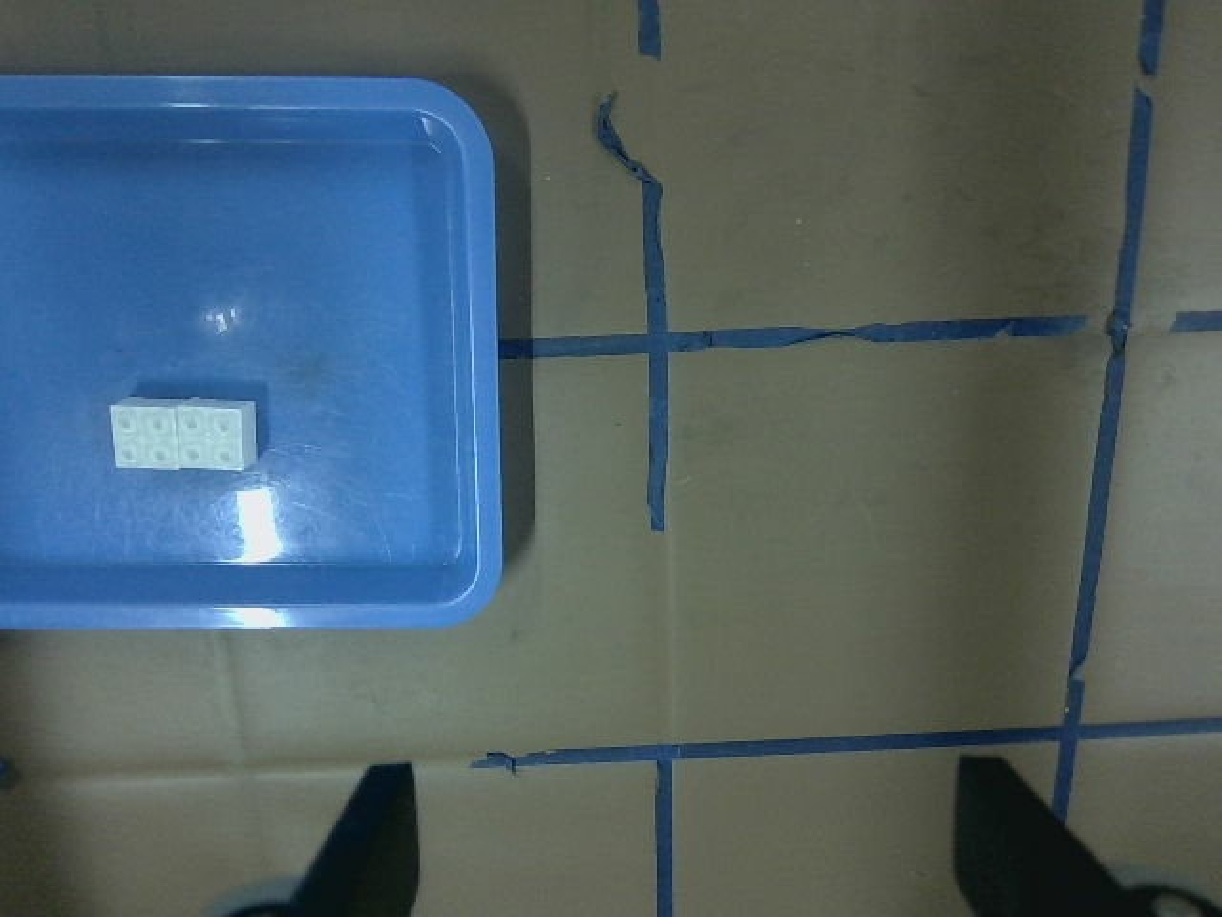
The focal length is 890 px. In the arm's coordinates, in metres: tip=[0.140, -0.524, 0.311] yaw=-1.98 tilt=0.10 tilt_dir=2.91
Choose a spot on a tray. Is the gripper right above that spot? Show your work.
Tray: pixel (273, 243)
Going straight down, the gripper lands at: (627, 446)
Gap right in the image: about -0.172 m
Gap up in the image: about 0.107 m
Image right, in the arm's axes = (cos(yaw), sin(yaw)) = (cos(-1.98), sin(-1.98)) = (-0.398, -0.917)
Image up, in the arm's axes = (-sin(yaw), cos(yaw)) = (0.917, -0.398)
Move = gap right * image right + gap up * image up = -0.172 * (-0.398, -0.917) + 0.107 * (0.917, -0.398) = (0.167, 0.115) m
New position = tip + move = (0.140, -0.524) + (0.167, 0.115) = (0.307, -0.409) m
Length of the move = sqrt(0.167^2 + 0.115^2) = 0.203 m
Lined up (within 0.02 m)? 0.203 >= 0.02, so no
